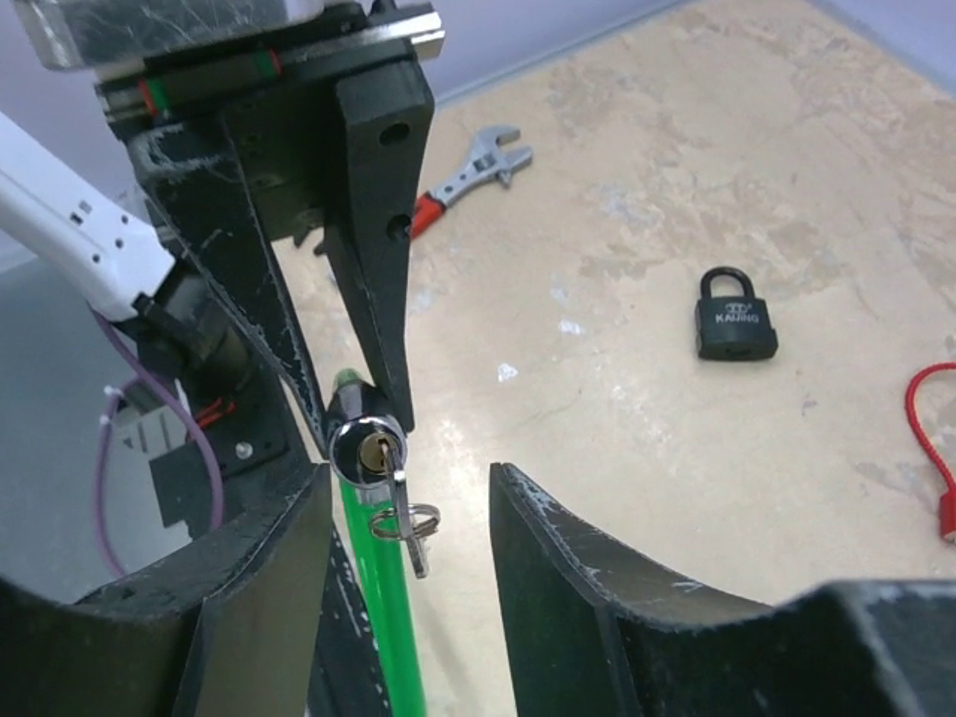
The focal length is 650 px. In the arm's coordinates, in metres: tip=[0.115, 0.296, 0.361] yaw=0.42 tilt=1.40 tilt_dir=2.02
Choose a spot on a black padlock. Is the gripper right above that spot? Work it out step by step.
Black padlock: pixel (735, 327)
Spot straight below the gripper: (499, 686)
Gap right in the image: about 0.204 m
Gap up in the image: about 0.246 m
Image right, in the arm's axes = (cos(yaw), sin(yaw)) = (cos(0.42), sin(0.42)) = (0.913, 0.408)
Image up, in the arm's axes = (-sin(yaw), cos(yaw)) = (-0.408, 0.913)
Move = gap right * image right + gap up * image up = 0.204 * (0.913, 0.408) + 0.246 * (-0.408, 0.913) = (0.086, 0.308) m
Goal = tip + move = (0.115, 0.296) + (0.086, 0.308) = (0.201, 0.604) m
Length of the move = sqrt(0.086^2 + 0.308^2) = 0.320 m
Lined up (within 0.02 m)? 0.320 >= 0.02, so no
